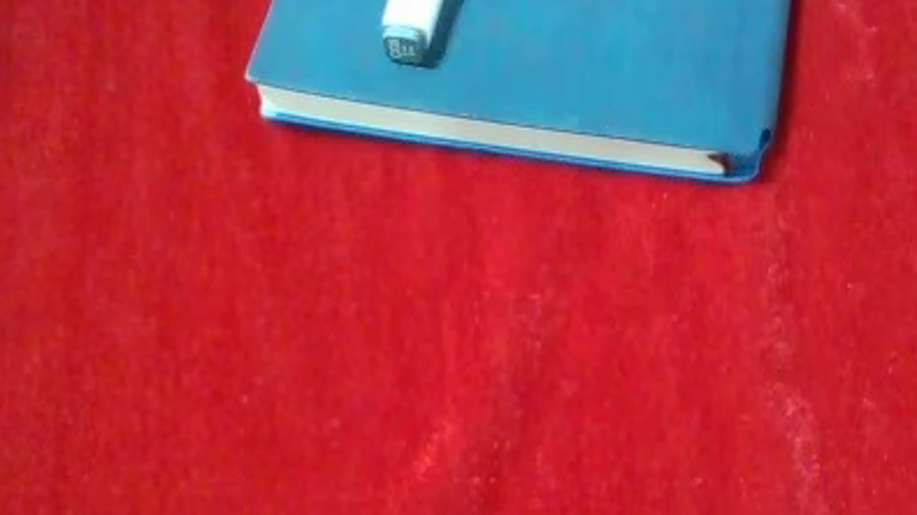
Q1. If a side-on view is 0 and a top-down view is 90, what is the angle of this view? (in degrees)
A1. 58 deg

